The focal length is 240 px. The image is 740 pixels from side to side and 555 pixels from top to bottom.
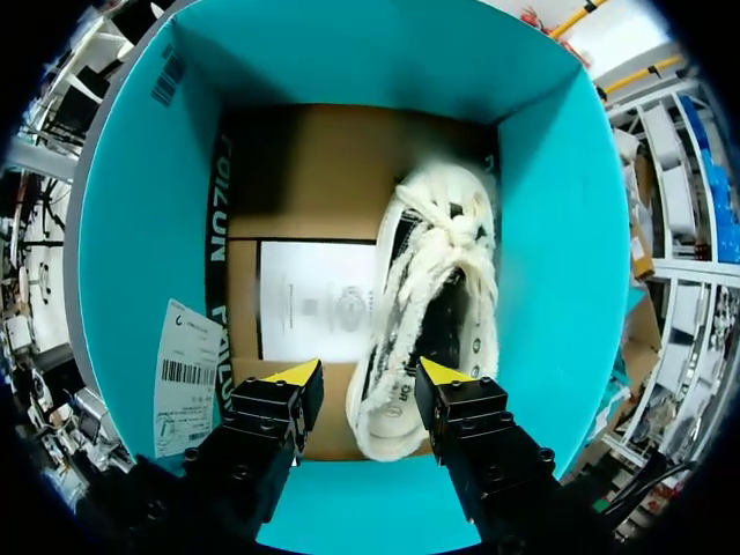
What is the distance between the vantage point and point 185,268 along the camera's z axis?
5.37 inches

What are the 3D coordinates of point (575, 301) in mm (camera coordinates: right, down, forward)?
(130, 17, 117)

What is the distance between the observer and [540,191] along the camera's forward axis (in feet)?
0.49

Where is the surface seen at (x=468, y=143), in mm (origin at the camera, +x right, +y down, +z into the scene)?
(100, -137, 215)

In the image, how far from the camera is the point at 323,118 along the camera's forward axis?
7.84 inches

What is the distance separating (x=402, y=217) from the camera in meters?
0.17

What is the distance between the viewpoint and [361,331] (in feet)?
0.72

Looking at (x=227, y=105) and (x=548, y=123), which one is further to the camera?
(x=227, y=105)

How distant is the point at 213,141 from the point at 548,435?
347mm

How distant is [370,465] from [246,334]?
0.20 metres

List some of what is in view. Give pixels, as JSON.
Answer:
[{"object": "teal cardboard shoebox", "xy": [140, 174]}, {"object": "frayed-laced cream shoe", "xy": [434, 301]}]

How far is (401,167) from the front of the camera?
212mm

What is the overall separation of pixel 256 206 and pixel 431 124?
0.622 ft

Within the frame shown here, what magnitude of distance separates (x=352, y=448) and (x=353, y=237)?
227 millimetres

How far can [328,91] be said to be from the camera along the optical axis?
0.577 feet

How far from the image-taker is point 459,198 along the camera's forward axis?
16.1cm

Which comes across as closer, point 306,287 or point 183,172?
point 183,172

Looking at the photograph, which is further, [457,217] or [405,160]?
[405,160]
